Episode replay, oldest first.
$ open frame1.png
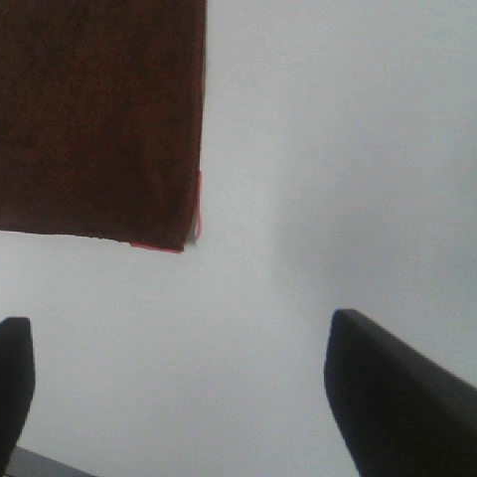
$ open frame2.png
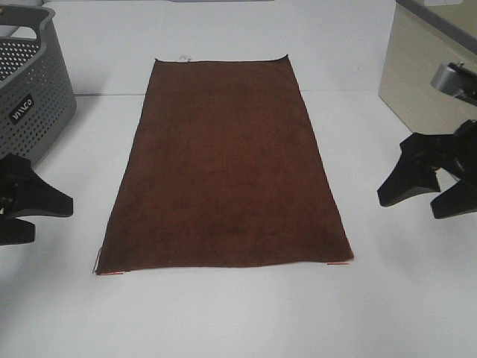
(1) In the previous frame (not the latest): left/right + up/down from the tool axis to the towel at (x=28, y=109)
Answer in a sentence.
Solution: In the plane at right angles to the fingers, the tool must move to align with the towel at (x=28, y=109) by 8 cm to the left and 3 cm up.
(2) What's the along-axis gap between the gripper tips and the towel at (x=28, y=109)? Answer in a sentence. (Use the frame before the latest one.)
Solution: Only counting the approach direction, the towel at (x=28, y=109) is forward of the fingertip plane by 17 cm.
